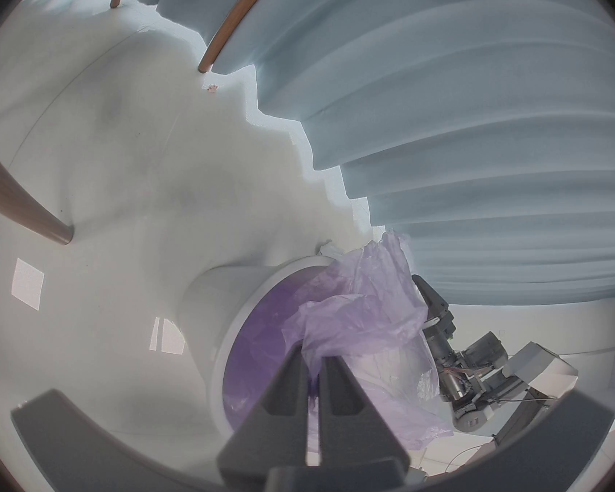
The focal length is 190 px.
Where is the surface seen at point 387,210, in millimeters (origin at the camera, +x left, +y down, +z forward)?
(-311, -140, 692)

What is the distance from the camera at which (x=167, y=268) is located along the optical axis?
0.277 meters

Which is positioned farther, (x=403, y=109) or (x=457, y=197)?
(x=457, y=197)

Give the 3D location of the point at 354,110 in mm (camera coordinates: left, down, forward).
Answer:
(-111, -322, 382)

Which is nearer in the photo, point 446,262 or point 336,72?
point 336,72

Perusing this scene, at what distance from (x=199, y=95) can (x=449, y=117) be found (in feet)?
1.679

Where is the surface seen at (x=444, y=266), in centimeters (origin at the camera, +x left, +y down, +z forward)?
(-86.0, 12.9, 101.6)

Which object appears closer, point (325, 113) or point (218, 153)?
point (218, 153)

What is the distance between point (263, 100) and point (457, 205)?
65.8 centimetres

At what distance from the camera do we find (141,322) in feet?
0.771

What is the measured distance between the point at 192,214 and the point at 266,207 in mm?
169

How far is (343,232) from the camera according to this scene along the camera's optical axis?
666 millimetres

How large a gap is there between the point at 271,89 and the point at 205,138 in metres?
0.182

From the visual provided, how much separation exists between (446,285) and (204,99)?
6.057 ft

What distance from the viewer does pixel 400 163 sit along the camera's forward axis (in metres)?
0.475

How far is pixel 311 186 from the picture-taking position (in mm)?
550

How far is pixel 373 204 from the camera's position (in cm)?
72.1

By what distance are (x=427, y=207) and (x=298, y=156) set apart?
18.65 inches

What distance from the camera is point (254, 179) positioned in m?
0.409

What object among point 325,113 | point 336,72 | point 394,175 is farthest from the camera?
point 394,175

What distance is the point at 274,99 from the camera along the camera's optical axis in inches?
13.85

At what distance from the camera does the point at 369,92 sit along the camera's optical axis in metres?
0.341

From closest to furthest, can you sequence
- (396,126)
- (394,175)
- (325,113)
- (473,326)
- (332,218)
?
1. (396,126)
2. (325,113)
3. (394,175)
4. (332,218)
5. (473,326)
